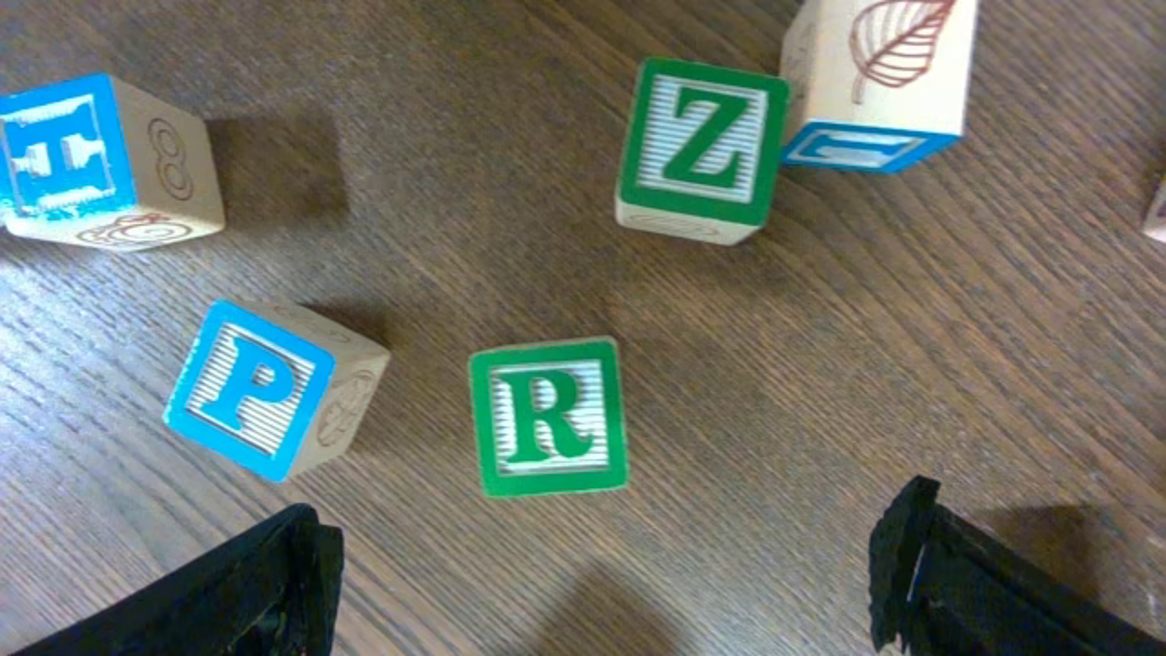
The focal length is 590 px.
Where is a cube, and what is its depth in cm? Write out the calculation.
Pixel: (702, 152)
Opposite edges: (627, 139), (776, 165)
Span in pixels = √((776 − 627)² + (165 − 139)²) = 151 px
Real span ≈ 3.0 cm
Depth = focal length × real span ÷ span in pixels = 590 × 3.0 ÷ 151 = 11.7 cm
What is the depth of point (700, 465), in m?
0.15
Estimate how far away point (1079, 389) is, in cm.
14.5
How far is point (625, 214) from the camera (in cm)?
13.2
